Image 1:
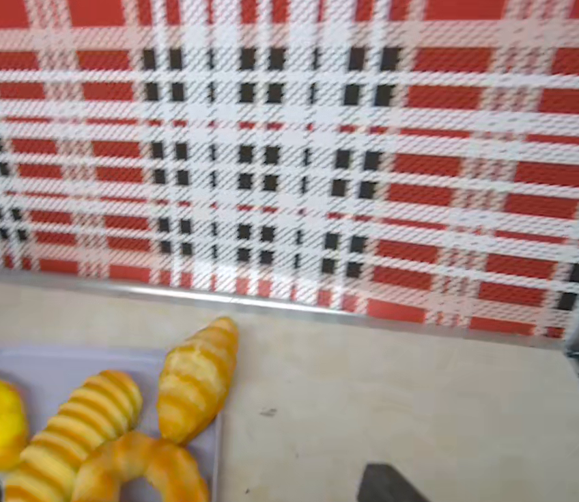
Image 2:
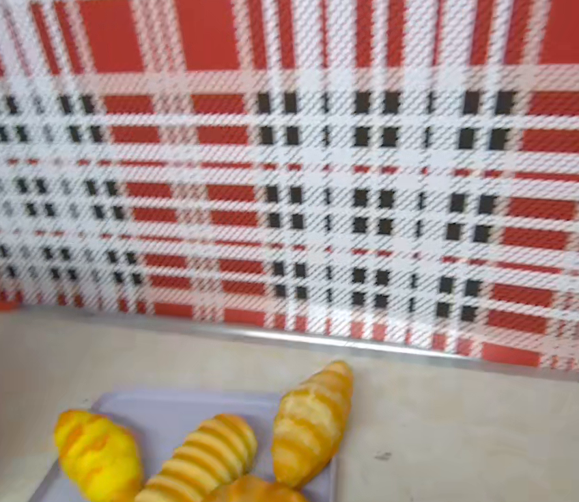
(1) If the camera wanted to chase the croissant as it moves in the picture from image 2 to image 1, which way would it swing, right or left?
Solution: Left.
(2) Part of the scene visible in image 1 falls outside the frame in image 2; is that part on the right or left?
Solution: Right.
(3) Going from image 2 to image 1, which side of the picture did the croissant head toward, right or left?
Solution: Left.
